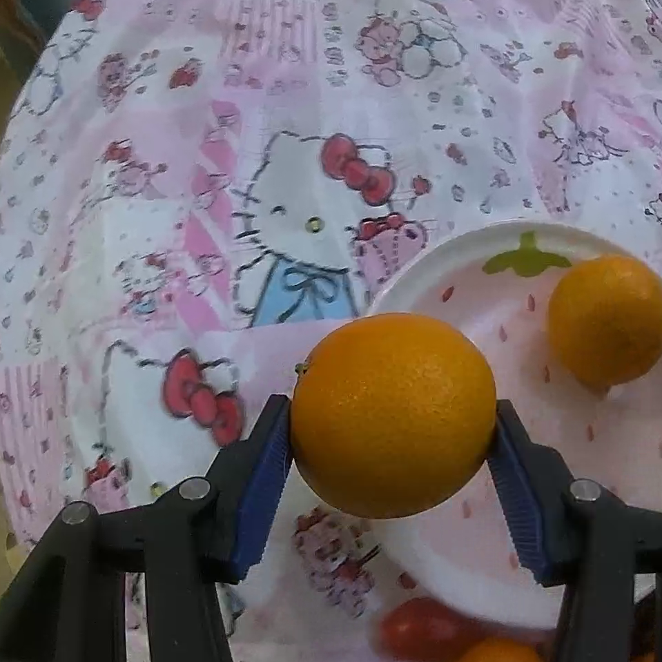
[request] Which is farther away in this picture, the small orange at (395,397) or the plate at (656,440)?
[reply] the plate
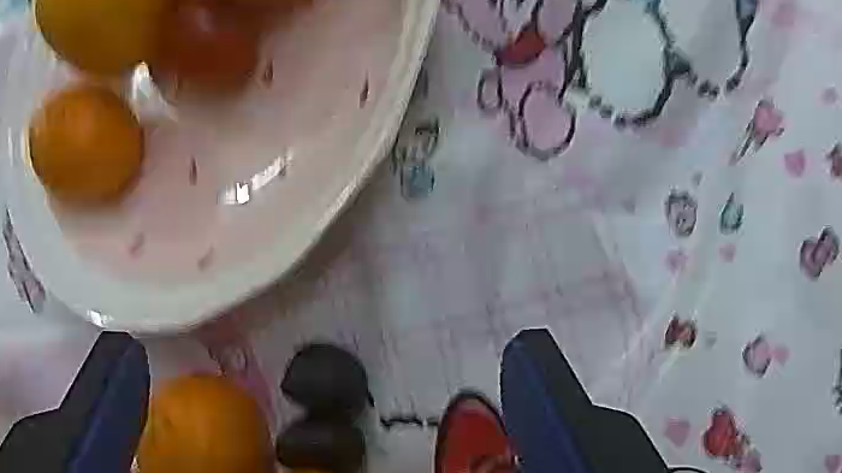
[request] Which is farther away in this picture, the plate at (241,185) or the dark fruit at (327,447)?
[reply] the plate
